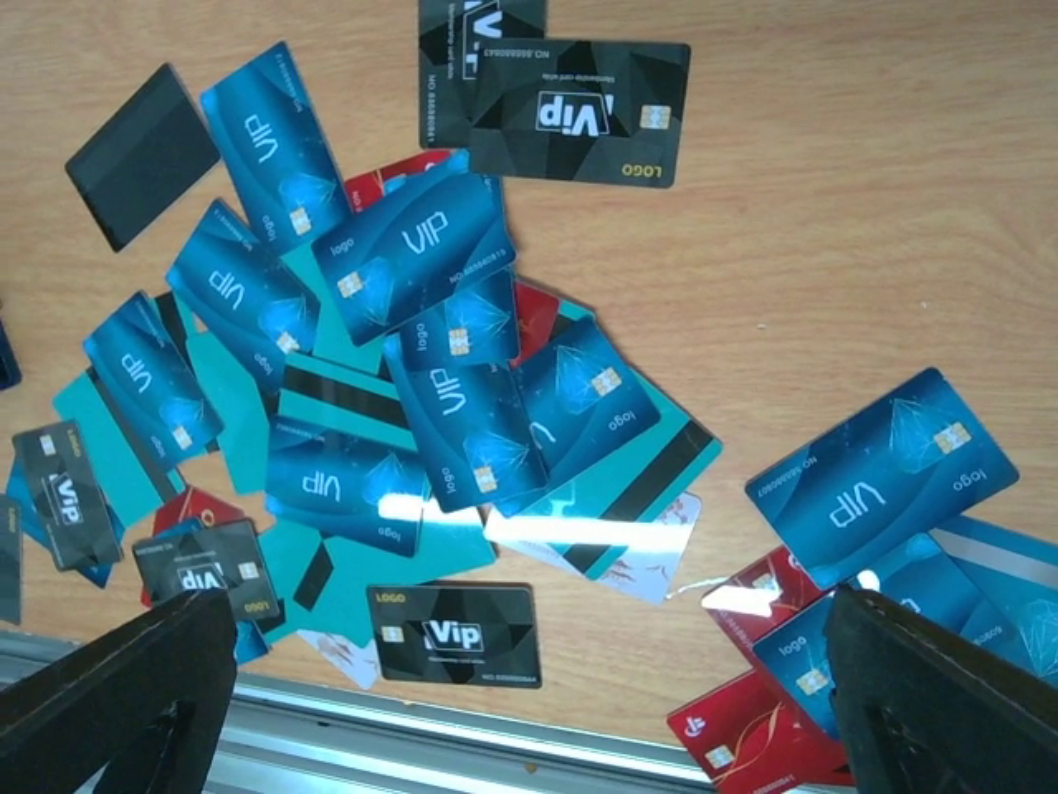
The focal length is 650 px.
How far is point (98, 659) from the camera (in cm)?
7.0
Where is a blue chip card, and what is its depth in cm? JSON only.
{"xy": [913, 462], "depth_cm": 24.9}
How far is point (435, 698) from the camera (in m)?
0.330
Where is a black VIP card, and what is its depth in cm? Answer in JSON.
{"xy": [582, 111], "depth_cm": 25.9}
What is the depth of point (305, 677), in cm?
35.2
